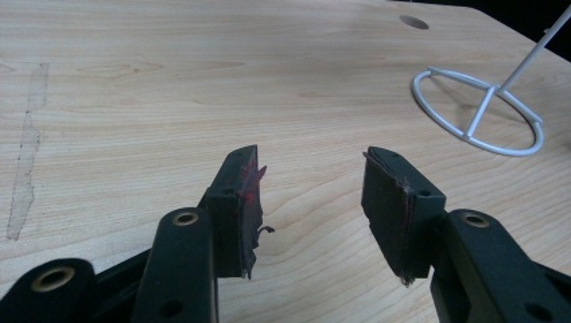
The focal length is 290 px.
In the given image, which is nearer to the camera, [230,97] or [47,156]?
[47,156]

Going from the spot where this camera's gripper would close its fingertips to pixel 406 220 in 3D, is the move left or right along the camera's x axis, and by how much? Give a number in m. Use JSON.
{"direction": "right", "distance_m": 0.022}

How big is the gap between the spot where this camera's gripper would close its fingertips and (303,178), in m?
0.081

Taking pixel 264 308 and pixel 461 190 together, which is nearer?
pixel 264 308

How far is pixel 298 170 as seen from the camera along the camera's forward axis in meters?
0.198

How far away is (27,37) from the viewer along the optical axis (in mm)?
236

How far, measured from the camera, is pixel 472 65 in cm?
39.2

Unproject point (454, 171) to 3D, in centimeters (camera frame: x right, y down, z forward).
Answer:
(13.5, 0.8, 23.2)

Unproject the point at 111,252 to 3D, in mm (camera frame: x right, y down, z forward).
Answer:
(-83, 43, 138)

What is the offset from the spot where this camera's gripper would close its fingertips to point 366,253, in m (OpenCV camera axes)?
(0.037, 0.045, 0.053)

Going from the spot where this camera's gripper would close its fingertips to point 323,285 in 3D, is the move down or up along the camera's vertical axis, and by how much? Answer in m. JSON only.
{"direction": "down", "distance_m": 0.056}

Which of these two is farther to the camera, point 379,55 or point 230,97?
point 379,55

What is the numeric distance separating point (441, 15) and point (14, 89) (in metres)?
0.606

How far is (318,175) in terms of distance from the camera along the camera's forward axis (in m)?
0.199

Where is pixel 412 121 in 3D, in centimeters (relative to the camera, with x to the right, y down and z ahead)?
(11.7, -3.7, 26.8)

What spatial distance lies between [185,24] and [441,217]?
0.312 meters

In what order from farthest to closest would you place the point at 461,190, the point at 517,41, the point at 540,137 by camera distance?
the point at 517,41 → the point at 540,137 → the point at 461,190

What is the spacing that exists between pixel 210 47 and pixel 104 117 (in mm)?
129

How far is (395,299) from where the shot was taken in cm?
15.1

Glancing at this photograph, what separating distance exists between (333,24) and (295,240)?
32.3 centimetres

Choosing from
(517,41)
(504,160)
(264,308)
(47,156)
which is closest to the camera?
(264,308)

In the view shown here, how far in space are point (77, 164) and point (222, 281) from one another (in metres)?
0.109

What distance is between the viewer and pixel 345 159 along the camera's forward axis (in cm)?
21.6

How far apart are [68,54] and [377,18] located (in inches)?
15.79

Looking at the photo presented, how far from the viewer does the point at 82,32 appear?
10.09 inches

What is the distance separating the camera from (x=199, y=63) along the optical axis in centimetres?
26.0

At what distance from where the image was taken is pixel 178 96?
8.86 inches
